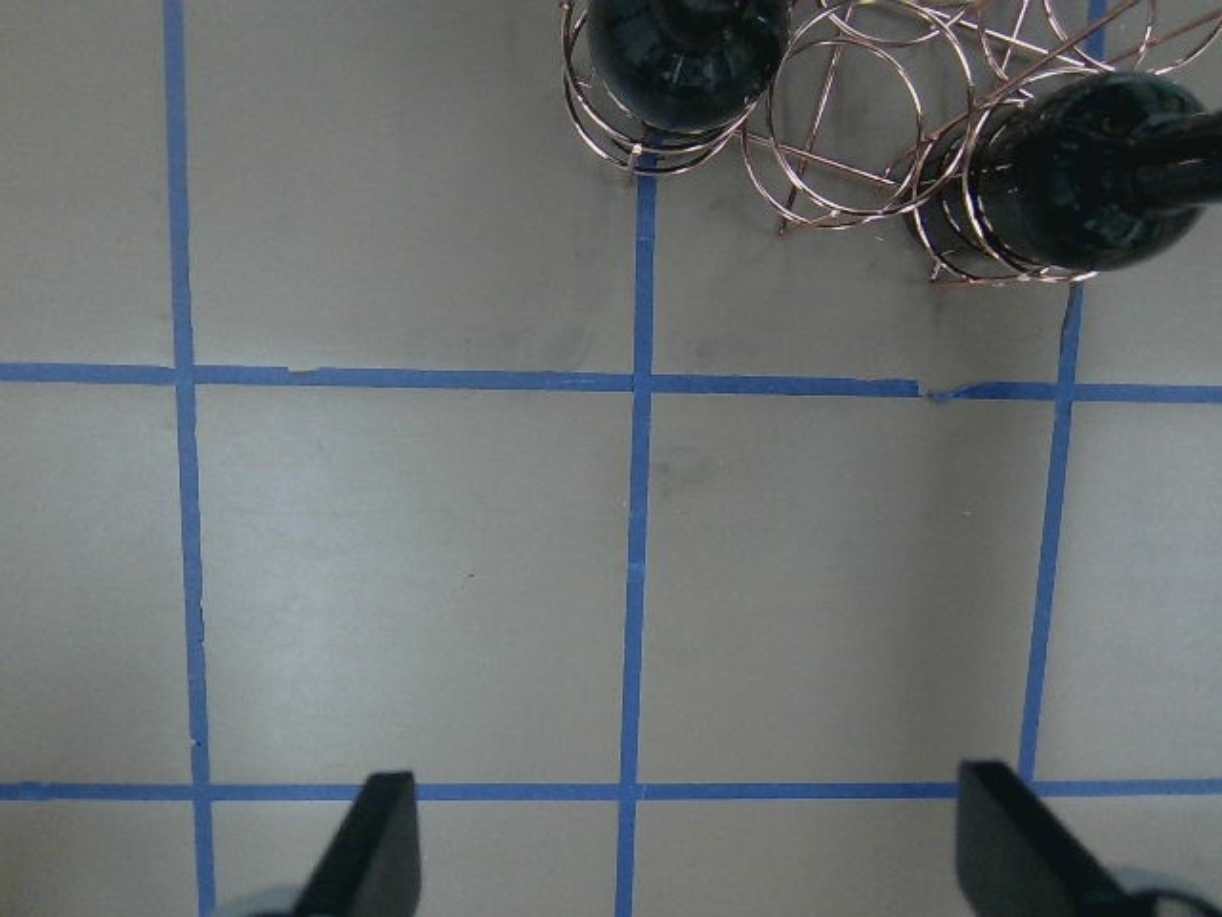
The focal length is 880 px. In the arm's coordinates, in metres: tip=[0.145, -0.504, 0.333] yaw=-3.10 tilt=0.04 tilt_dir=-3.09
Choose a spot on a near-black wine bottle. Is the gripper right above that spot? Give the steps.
Near-black wine bottle: at (684, 65)
Where the gripper would land: (615, 509)
Error right in the picture ~ 0.019 m
Error up in the picture ~ 0.176 m
Picture right, in the arm's axes = (cos(yaw), sin(yaw)) = (cos(-3.10), sin(-3.10)) = (-0.999, -0.042)
Picture up, in the arm's axes = (-sin(yaw), cos(yaw)) = (0.042, -0.999)
Move = error right * picture right + error up * picture up = 0.019 * (-0.999, -0.042) + 0.176 * (0.042, -0.999) = (-0.012, -0.177) m
New position = tip + move = (0.145, -0.504) + (-0.012, -0.177) = (0.133, -0.681) m
Distance to move = sqrt((-0.012)**2 + (-0.177)**2) = 0.177 m
Lined up (within 0.02 m)? 0.177 >= 0.02, so no
